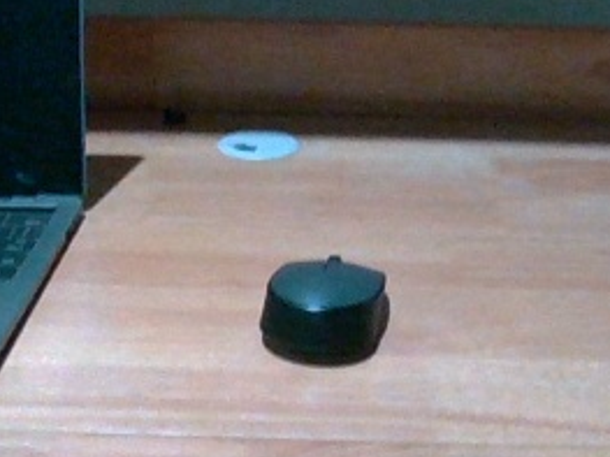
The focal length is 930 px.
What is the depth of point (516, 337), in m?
0.471
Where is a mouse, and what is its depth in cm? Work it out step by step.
Position in the image: (325, 314)
Edge pixels: (263, 310), (388, 310)
Apparent size = 388 - 263 = 125 px
True size ≈ 6.2 cm
Distance from the camera = focal length * true size / apparent size = 930 * 6.2 / 125 = 46.1 cm
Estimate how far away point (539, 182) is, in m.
0.662
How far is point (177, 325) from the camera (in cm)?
47.9
